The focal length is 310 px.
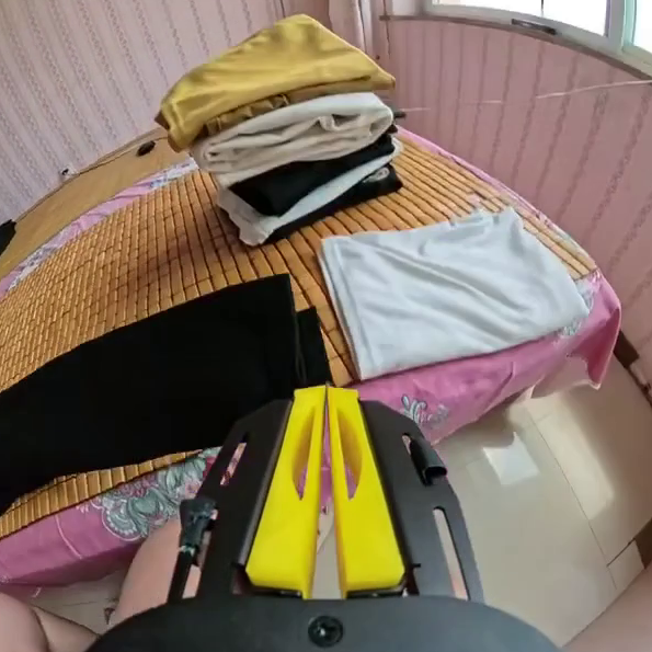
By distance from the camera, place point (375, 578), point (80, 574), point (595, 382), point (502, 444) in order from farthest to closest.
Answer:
point (502, 444) > point (595, 382) > point (80, 574) > point (375, 578)

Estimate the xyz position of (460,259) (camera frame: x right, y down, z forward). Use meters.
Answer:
(0.213, -0.113, 0.466)

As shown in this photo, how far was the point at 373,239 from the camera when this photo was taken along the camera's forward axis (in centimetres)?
50.8

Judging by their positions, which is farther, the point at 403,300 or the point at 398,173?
the point at 398,173

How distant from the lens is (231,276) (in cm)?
54.1

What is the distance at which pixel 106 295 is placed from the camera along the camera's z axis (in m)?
0.599

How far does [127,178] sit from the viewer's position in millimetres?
1082

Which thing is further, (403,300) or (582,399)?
(582,399)

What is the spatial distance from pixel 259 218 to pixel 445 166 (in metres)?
0.497

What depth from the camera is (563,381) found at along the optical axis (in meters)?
0.655

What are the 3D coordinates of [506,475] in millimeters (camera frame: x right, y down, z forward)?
(575, 441, 784)

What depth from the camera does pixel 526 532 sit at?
2.181 feet

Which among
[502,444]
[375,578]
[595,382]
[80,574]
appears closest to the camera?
[375,578]

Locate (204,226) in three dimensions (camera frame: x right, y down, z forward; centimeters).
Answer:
(-27.7, -23.9, 67.6)

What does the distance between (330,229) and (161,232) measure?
0.438m

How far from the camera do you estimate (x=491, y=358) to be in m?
0.391

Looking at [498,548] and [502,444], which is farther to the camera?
[502,444]

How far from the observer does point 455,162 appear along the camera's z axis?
0.723 meters

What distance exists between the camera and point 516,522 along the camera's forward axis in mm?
689

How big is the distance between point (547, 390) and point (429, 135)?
5.312 ft

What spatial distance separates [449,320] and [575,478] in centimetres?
89.1

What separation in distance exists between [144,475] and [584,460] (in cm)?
124.9

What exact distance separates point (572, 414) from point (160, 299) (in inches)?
51.00
